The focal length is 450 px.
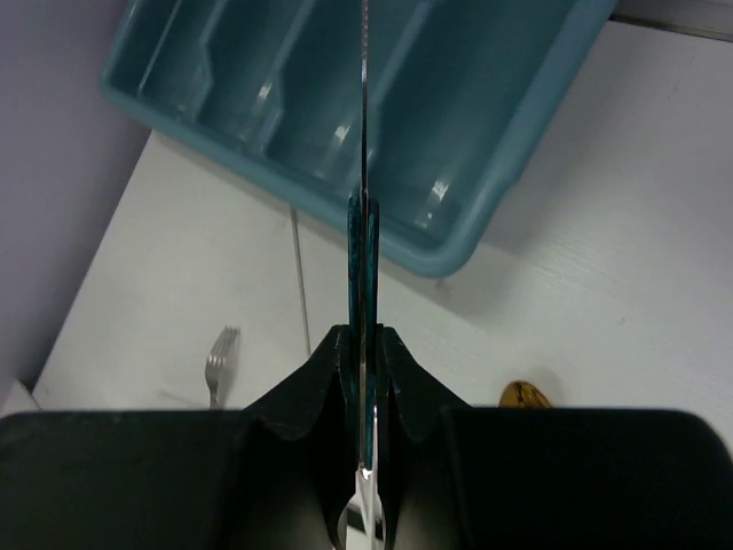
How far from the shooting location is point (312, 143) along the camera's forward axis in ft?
1.559

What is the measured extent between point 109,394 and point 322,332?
0.334 m

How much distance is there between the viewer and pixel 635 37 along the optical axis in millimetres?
359

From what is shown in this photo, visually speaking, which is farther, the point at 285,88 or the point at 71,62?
the point at 71,62

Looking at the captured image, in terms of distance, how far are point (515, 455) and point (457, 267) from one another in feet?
0.904

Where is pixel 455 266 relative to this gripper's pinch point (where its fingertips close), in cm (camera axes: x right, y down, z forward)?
(6.2, -2.5, 15.3)

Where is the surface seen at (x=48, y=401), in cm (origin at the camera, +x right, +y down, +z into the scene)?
(-45.7, 18.7, 64.9)

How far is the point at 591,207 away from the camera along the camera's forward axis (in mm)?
353

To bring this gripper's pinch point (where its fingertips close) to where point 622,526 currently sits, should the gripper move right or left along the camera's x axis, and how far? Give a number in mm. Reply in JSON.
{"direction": "right", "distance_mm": 17}

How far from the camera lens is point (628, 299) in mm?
331

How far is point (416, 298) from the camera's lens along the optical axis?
0.409 metres

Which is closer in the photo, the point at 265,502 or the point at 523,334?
the point at 265,502

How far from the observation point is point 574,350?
0.342 meters

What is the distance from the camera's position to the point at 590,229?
35.1 cm

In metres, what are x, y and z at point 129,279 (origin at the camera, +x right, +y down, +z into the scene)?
(-0.311, 0.008, 0.599)

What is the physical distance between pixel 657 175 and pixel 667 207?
2.6 centimetres

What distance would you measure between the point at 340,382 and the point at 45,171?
2.114ft

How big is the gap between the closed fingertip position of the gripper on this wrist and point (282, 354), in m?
0.334

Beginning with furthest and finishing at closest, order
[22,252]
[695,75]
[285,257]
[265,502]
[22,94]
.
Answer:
[22,252], [22,94], [285,257], [695,75], [265,502]

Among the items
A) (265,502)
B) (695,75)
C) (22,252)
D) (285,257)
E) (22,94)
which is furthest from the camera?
(22,252)

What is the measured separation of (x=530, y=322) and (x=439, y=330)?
0.077m

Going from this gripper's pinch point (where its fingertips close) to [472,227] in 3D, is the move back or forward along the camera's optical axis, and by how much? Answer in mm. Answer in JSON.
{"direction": "forward", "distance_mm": 149}

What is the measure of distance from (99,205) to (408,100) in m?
0.500

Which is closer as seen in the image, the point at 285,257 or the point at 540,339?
the point at 540,339

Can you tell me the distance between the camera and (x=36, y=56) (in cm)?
52.0

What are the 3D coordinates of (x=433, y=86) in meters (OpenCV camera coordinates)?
(0.064, -0.168, 0.406)

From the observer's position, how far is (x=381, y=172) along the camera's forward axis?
0.404m
